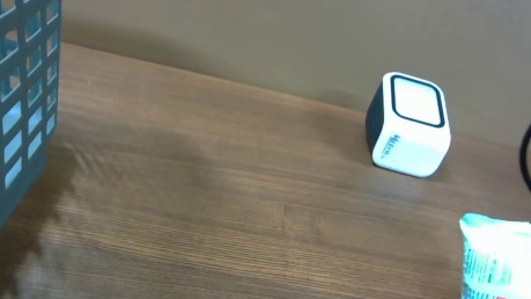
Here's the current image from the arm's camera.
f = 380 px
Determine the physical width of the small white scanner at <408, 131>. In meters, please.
0.116 m
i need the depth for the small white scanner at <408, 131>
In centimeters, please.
45.7 cm
